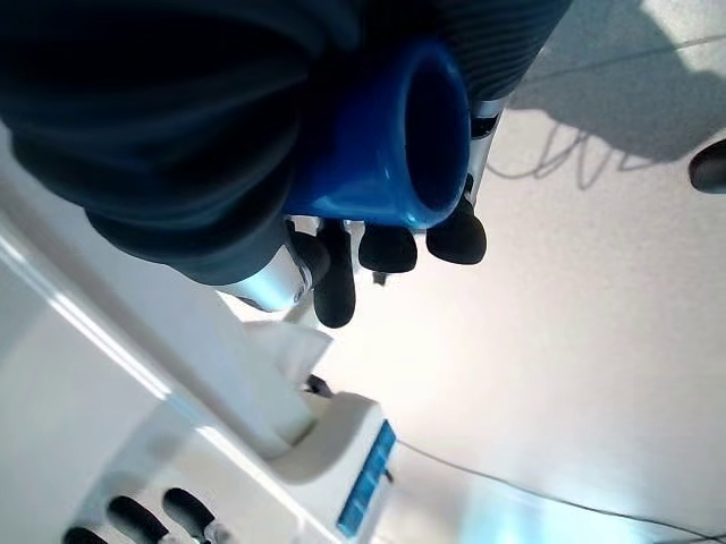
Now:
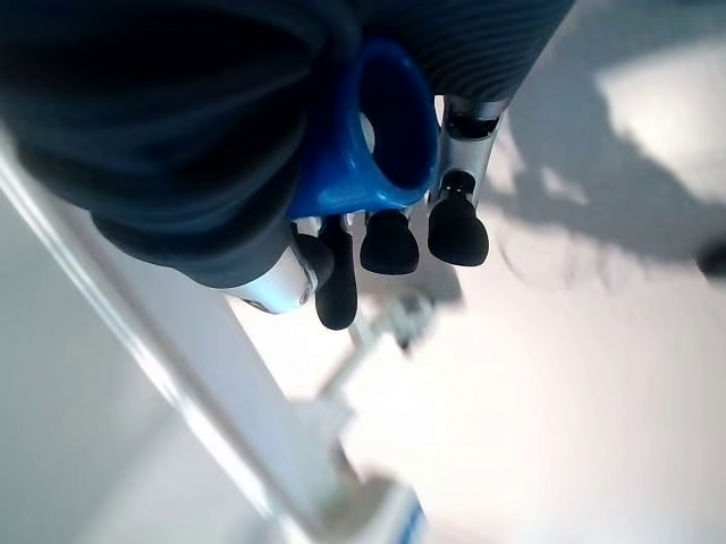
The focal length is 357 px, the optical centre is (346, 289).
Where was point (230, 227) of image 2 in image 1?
on the gripper
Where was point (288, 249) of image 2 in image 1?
on the gripper
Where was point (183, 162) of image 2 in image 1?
on the gripper
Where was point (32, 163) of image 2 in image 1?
on the gripper
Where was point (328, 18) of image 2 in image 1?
on the gripper
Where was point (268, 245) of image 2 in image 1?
on the gripper
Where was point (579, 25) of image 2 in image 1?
out of view
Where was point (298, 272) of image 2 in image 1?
on the gripper
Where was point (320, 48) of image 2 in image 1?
on the gripper
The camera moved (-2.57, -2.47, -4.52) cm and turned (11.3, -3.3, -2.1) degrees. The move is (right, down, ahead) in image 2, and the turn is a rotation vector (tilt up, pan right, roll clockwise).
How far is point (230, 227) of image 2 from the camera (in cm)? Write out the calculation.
In image 1: it moves with the camera, so can't triangulate
Depth ~ 6.5 cm
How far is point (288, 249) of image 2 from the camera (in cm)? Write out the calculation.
In image 1: it moves with the camera, so can't triangulate
Depth ~ 9.0 cm
